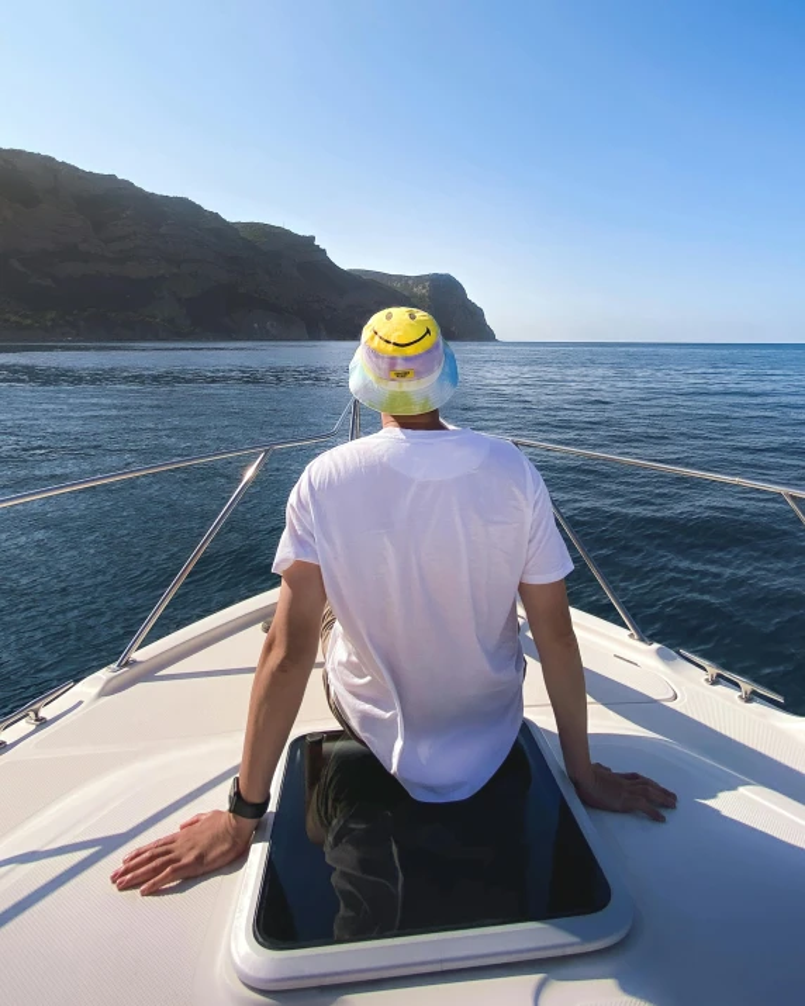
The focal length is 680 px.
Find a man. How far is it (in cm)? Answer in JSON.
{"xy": [411, 608], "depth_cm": 118.3}
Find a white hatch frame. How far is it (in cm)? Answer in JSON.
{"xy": [425, 944], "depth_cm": 102.5}
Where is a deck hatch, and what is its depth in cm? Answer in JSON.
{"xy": [418, 874], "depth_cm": 113.5}
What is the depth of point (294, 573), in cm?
120.1
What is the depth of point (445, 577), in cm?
117.4
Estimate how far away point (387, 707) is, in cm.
128.2
